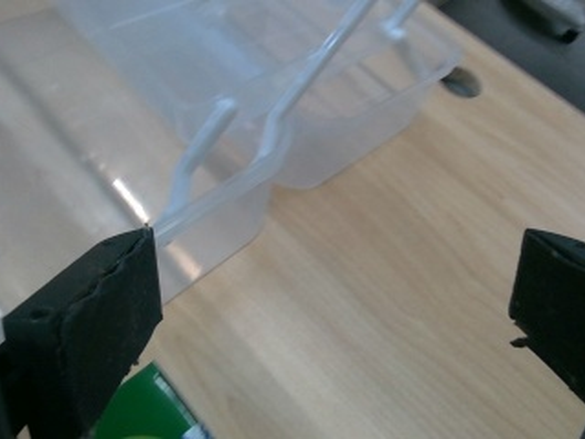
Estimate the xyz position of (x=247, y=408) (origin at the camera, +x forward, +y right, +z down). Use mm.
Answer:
(243, -27, 116)

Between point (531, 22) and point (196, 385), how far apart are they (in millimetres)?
1976

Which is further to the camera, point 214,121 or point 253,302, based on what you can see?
point 253,302

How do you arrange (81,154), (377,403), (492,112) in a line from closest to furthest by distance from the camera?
(377,403)
(81,154)
(492,112)

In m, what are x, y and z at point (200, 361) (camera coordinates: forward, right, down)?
(0.252, -0.058, 0.090)

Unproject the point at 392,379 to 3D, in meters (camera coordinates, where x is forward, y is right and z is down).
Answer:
(0.265, 0.067, 0.108)

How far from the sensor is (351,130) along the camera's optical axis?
289 millimetres

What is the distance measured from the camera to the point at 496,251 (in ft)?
1.080

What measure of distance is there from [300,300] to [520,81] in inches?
14.68

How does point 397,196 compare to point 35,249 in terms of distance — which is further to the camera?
point 397,196

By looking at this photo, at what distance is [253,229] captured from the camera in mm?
294

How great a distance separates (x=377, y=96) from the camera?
400 millimetres

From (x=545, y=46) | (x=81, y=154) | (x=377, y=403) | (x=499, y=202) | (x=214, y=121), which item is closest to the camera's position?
(x=214, y=121)

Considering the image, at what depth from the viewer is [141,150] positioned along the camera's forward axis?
12.85 inches

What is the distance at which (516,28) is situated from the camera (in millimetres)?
1595

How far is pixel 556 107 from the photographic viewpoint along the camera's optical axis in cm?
43.6

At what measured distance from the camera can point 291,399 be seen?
0.249 meters

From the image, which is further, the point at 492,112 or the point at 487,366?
the point at 492,112

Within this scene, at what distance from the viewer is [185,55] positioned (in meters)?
0.383

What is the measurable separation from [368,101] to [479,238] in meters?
0.170

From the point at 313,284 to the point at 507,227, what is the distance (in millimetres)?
185

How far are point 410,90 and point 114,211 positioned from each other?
23.9 centimetres

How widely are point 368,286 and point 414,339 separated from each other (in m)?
0.049
